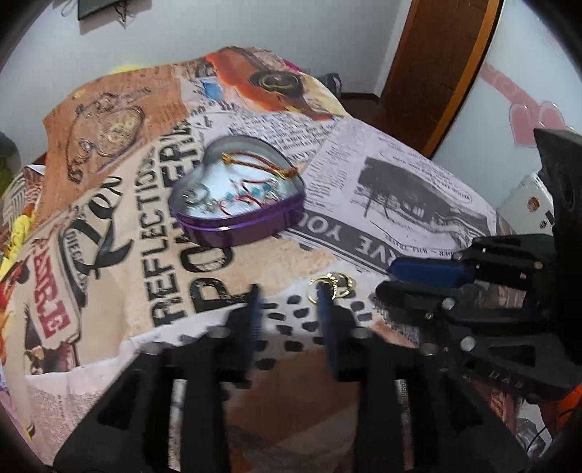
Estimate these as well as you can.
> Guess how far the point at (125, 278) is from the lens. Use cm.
13 centimeters
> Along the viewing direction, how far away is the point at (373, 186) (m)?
0.21 meters
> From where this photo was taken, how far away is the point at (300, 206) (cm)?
16 centimeters
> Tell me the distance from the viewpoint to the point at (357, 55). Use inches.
53 inches
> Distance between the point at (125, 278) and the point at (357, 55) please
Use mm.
2052 millimeters
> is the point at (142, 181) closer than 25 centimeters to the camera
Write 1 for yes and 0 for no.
1
